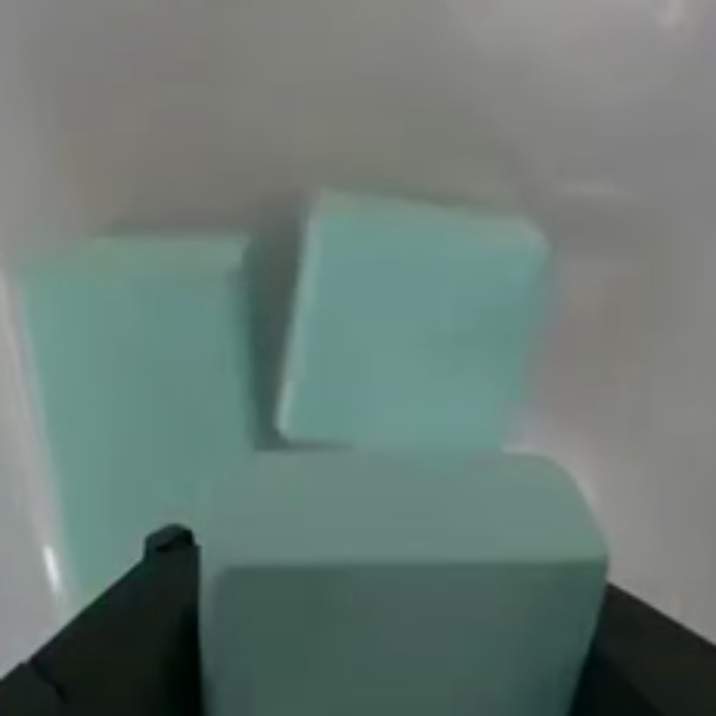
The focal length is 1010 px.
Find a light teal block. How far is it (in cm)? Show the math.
Pixel: (401, 584)
Endpoints: (206, 702), (568, 702)
Size in the image = 568 - 206 = 362 px
Physical size ≈ 2.9 cm
Distance from the camera = focal length * physical size / size in the image = 1010 * 2.9 / 362 = 8.1 cm
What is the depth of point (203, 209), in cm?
14.7
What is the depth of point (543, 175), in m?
0.141
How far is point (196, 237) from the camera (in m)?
0.138
